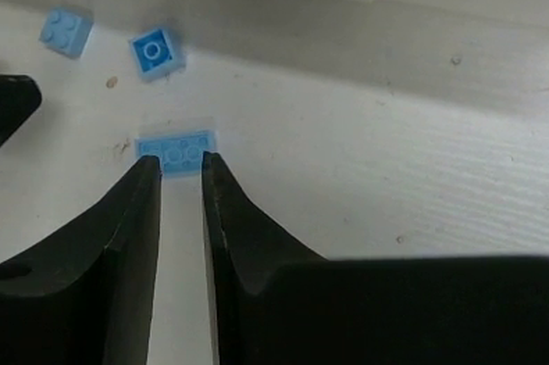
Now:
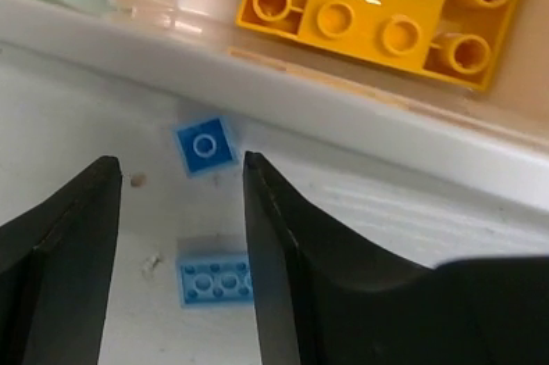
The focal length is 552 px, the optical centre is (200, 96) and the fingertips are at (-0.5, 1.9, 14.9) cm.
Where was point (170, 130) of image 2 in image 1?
[127, 41]
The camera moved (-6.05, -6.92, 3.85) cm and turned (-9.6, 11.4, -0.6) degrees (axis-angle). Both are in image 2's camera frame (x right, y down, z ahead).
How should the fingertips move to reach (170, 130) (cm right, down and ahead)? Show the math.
Match in image 1: (127, 41)
Lens distortion: small
Corrected for the turn = (127, 41) rotated by (9.6, -11.4, 0.6) degrees = (7, -62)
Parallax in y = -62 - 130 = -192 px
Pixels from centre = -62 - 96 = -158 px
Depth = (focal length * move down - pixels from centre * move ahead) / parallax = (552 * (-6.92) - (-158) * 3.85) / (-192) = (-3819.84 - (-608.3)) / (-192) = -3211.54 / (-192) = 16.7 cm
Right of the camera = (x - centre x) * depth / focal length = (170 - 200) * 16.7 / 552 = -0.9 cm
Down from the camera = (y - centre y) * depth / focal length = (130 - 96) * 16.7 / 552 = 1.0 cm
From the fingertips = (right, down, depth) - fingertips = (-0.9, 1.0, 16.7) - (-0.5, 1.9, 14.9) = (-0.4, -0.9, 1.8) cm
Would closing now pinch that exact spot? no
